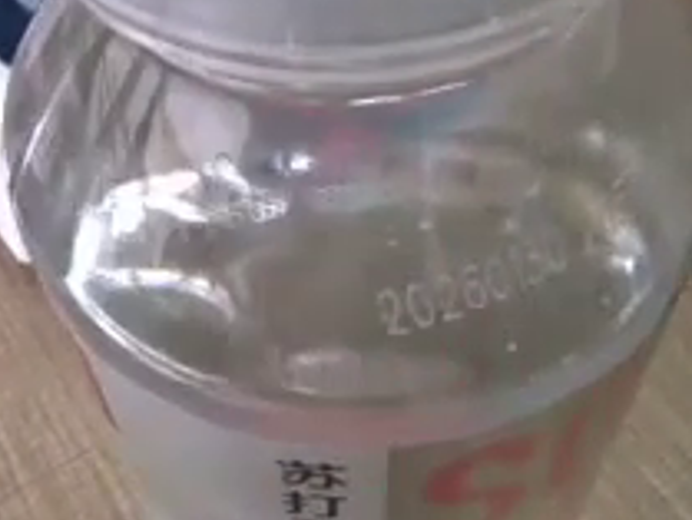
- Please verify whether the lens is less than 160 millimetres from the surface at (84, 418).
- no
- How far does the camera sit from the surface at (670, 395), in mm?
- 237 millimetres
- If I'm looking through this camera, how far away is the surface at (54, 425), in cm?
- 23.4 centimetres
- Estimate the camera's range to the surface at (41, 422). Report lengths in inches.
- 9.2 inches
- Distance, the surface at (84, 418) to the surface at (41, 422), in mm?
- 10 millimetres
